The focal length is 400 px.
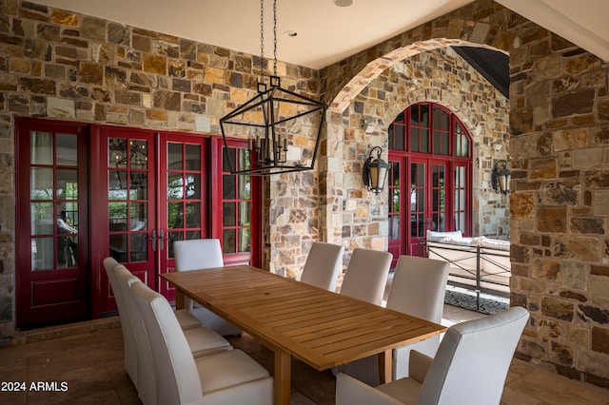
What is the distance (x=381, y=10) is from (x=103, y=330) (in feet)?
13.6

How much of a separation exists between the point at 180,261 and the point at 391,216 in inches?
161

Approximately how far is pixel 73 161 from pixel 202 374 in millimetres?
2996

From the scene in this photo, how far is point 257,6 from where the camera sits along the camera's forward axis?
3688mm

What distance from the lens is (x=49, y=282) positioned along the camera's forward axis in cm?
391

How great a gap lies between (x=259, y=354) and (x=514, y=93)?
3.07m

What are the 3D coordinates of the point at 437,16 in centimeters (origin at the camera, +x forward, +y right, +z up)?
(391, 131, 183)

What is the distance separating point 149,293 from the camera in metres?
1.82

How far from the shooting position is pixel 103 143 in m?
4.12

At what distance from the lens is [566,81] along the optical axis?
9.84 ft

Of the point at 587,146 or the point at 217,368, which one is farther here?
the point at 587,146

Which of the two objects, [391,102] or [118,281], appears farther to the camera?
[391,102]

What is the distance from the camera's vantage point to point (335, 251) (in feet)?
11.0

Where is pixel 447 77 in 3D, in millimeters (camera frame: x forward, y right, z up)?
(7090, 2552, 2230)

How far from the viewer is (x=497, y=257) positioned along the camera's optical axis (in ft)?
14.1

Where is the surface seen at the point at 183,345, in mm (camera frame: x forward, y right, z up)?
(1785, -544, -643)

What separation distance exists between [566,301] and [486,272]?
1.53 metres

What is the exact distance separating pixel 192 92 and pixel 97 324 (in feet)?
8.78

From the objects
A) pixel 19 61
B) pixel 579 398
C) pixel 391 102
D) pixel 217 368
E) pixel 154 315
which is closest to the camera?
pixel 154 315

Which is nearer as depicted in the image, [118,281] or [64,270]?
[118,281]

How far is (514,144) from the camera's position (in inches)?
131

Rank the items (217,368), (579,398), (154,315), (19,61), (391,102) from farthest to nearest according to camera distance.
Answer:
(391,102) → (19,61) → (579,398) → (217,368) → (154,315)

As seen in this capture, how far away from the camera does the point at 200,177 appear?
475 centimetres
